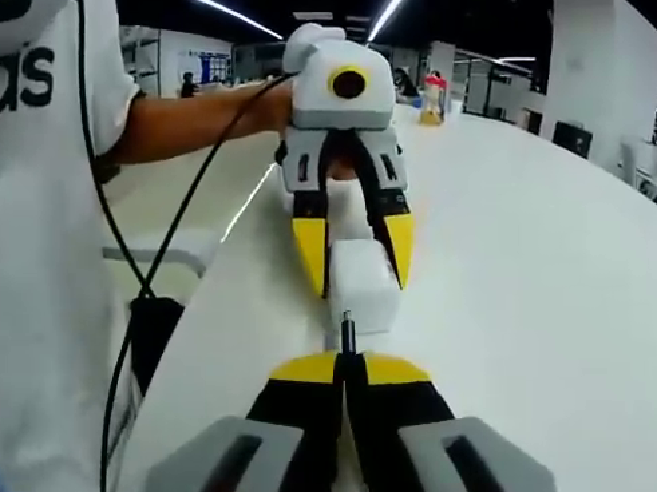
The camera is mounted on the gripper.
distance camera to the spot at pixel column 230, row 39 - 17.5ft.
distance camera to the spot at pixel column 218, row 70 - 18.7ft.
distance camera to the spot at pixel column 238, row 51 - 17.9ft.
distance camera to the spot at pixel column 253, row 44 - 17.5ft.
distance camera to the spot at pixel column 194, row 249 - 1.2ft.
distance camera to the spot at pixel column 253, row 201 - 1.0ft.
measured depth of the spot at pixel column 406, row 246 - 0.6ft.
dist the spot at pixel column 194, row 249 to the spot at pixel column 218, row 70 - 24.3ft.
